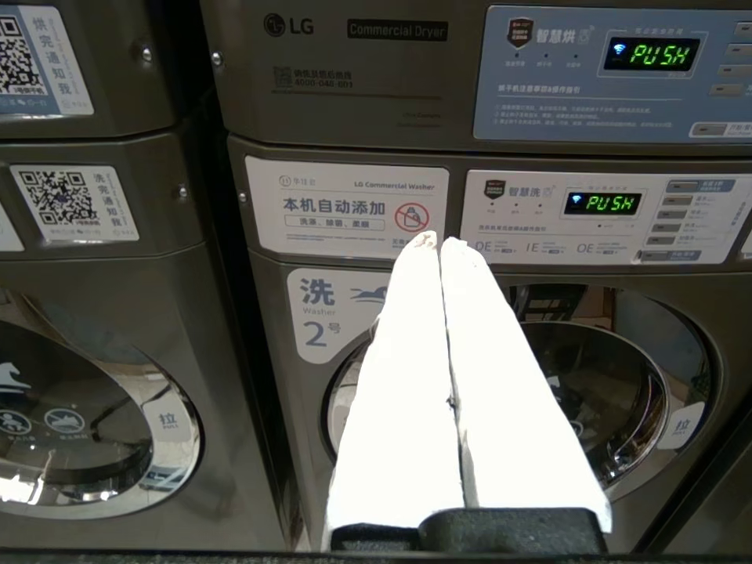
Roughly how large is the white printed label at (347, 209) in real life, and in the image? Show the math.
Actual size ≈ 18.7 cm
Edges: (253, 204), (444, 215)
Size in pixels = √((444 − 253)² + (215 − 204)²) = 191 px
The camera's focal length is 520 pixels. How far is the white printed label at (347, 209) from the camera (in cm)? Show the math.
Depth = focal length × actual size ÷ size in pixels = 520 × 18.7 ÷ 191 = 50.9 cm
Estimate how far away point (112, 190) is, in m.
0.502
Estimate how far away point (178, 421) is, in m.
0.739
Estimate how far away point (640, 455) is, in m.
0.781
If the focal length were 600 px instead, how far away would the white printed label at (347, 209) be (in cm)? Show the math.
Depth = focal length × actual size ÷ size in pixels = 600 × 18.7 ÷ 191 = 58.7 cm
